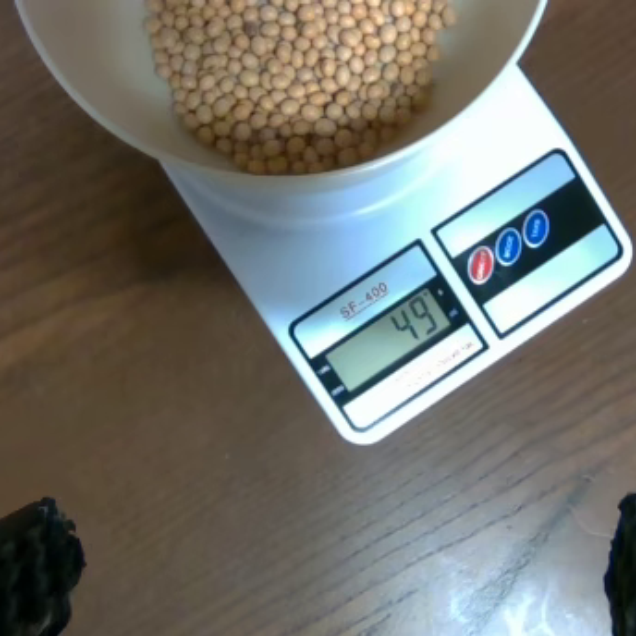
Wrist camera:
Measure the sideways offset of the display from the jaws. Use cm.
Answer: right 3 centimeters
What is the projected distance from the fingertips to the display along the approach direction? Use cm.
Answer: 16 centimeters
